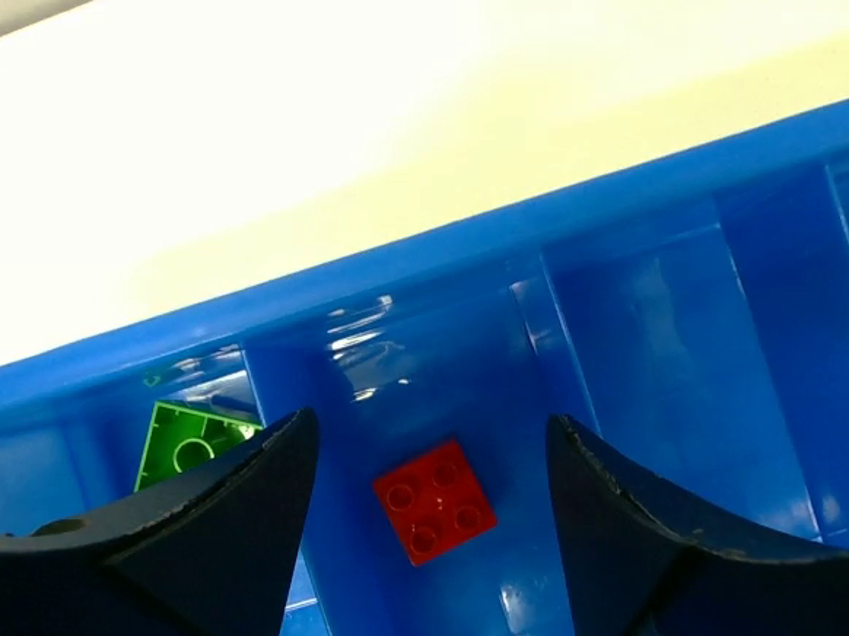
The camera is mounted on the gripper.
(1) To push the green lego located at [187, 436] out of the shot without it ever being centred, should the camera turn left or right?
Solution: Right
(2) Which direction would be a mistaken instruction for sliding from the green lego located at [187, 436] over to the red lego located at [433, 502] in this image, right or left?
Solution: Left
